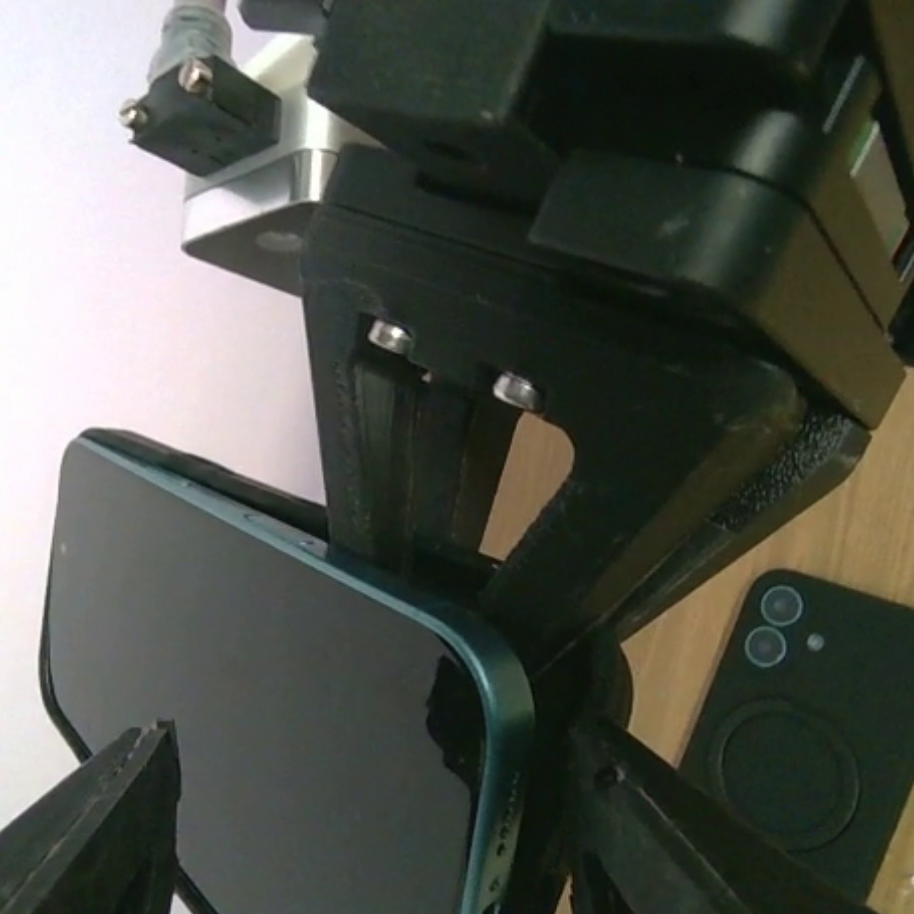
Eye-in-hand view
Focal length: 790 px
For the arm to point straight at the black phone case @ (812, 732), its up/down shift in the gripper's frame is 13.9 centimeters down.
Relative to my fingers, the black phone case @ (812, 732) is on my right.
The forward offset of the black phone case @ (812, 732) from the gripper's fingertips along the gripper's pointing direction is 15.7 centimeters.
